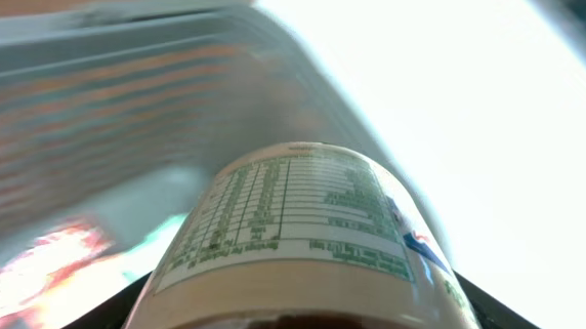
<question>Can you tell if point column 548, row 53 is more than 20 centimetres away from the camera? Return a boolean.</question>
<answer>True</answer>
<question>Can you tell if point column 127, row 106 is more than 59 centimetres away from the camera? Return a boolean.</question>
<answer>False</answer>
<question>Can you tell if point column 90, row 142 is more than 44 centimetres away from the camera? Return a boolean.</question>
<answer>False</answer>
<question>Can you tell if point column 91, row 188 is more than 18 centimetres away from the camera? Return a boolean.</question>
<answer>True</answer>
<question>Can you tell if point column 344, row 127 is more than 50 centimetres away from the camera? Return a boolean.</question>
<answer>False</answer>
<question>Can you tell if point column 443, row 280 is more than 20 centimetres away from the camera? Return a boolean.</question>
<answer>False</answer>
